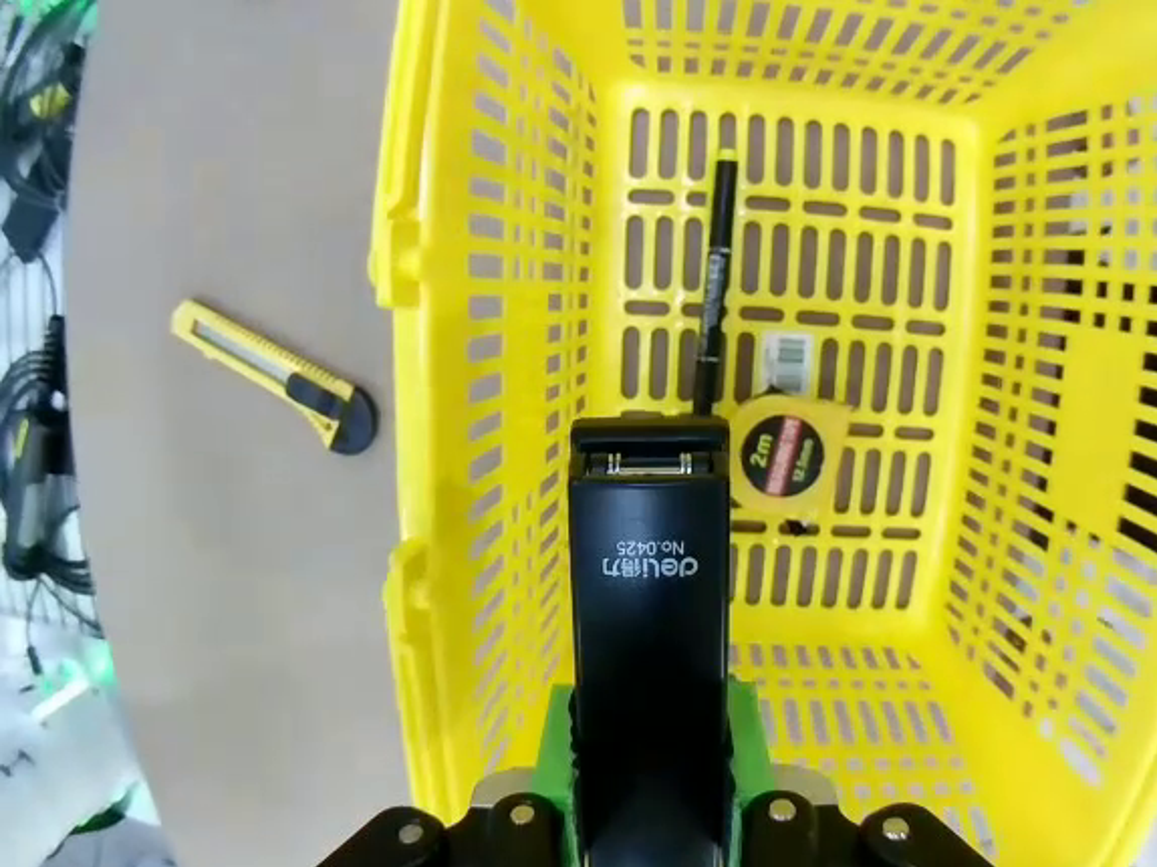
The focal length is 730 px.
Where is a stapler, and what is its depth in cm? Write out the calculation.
Pixel: (646, 668)
Endpoints: (575, 689), (724, 689)
Apparent span = 724 - 575 = 149 px
Real span: about 2.4 cm
Depth = focal length * real span / apparent span = 730 * 2.4 / 149 = 11.8 cm
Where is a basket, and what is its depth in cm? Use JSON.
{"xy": [1049, 404], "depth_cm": 28.1}
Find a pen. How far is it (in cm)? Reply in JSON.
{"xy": [716, 283], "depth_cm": 32.7}
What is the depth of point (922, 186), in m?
0.321
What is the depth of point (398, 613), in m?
0.182
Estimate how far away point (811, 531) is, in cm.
37.2
